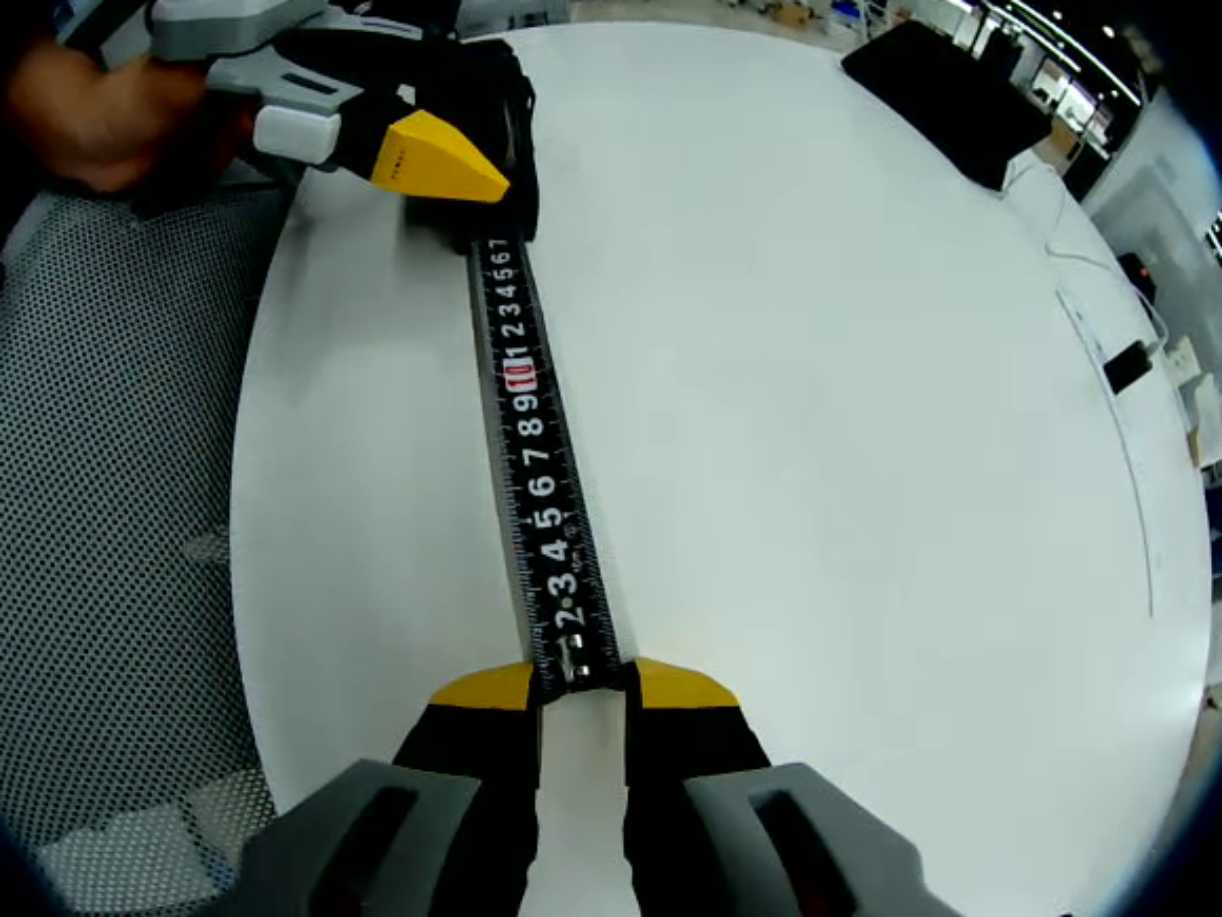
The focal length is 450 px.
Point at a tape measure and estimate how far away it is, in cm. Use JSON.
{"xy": [544, 517], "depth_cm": 12.2}
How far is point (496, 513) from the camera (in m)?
0.14
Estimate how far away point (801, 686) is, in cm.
12.2
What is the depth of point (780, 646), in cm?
12.7
